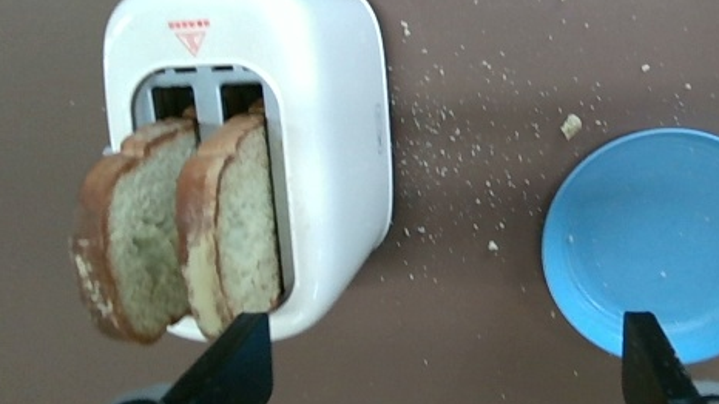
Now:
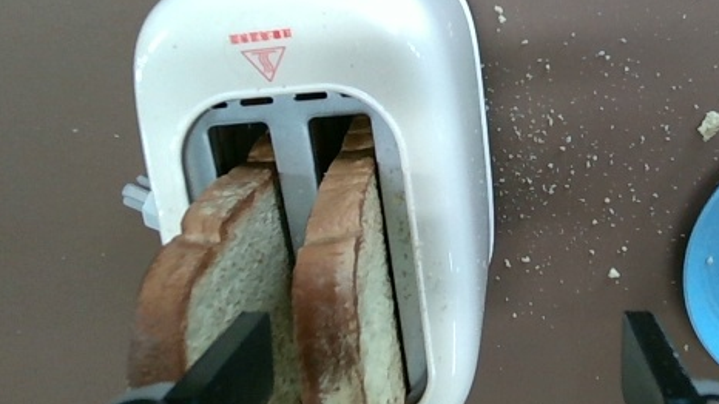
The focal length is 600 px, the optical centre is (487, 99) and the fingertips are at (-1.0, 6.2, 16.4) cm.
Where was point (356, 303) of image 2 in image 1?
[219, 192]
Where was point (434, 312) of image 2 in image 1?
[300, 230]
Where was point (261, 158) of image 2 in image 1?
[191, 114]
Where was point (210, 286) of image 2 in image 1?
[132, 182]
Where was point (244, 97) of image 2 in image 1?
[176, 67]
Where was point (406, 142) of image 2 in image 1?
[284, 103]
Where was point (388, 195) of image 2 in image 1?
[273, 143]
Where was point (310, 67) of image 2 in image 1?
[222, 47]
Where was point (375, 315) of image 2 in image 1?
[251, 222]
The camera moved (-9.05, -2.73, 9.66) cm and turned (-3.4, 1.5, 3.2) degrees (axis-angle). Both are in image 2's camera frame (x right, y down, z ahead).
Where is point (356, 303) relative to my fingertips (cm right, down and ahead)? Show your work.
Match in image 1: (219, 192)
Lens distortion: small
With the camera's turn undone = (219, 192) rotated by (3.4, -1.5, -3.2) degrees = (207, 172)
Parallax in x = 207 - 356 = -149 px
Pixels from centre = 207 - 487 = -280 px
Depth = (focal length * move right - pixels from centre * move ahead) / parallax = (600 * (-9.05) - (-280) * 9.66) / (-149) = (-5430 - (-2704.8)) / (-149) = -2725.2 / (-149) = 18.3 cm
Right of the camera = (x - centre x) * depth / focal length = (356 - 487) * 18.3 / 600 = -4.0 cm
Down from the camera = (y - centre y) * depth / focal length = (303 - 99) * 18.3 / 600 = 6.2 cm
Offset = (right, down, depth) - fingertips = (-4.0, 6.2, 18.3) - (-1.0, 6.2, 16.4) = (-3.0, 0.0, 1.9) cm
Would closing now pinch that exact spot? no
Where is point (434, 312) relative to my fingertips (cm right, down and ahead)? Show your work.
Match in image 1: (300, 230)
Lens distortion: small
With the camera's turn undone = (300, 230) rotated by (3.4, -1.5, -3.2) degrees = (292, 205)
Parallax in x = 292 - 434 = -142 px
Pixels from centre = 292 - 487 = -195 px
Depth = (focal length * move right - pixels from centre * move ahead) / parallax = (600 * (-9.05) - (-195) * 9.66) / (-142) = (-5430 - (-1883.7)) / (-142) = -3546.3 / (-142) = 25.0 cm
Right of the camera = (x - centre x) * depth / focal length = (434 - 487) * 25.0 / 600 = -2.2 cm
Down from the camera = (y - centre y) * depth / focal length = (312 - 99) * 25.0 / 600 = 8.9 cm
Offset = (right, down, depth) - fingertips = (-2.2, 8.9, 25.0) - (-1.0, 6.2, 16.4) = (-1.2, 2.7, 8.6) cm
Would closing now pinch that exact spot? no
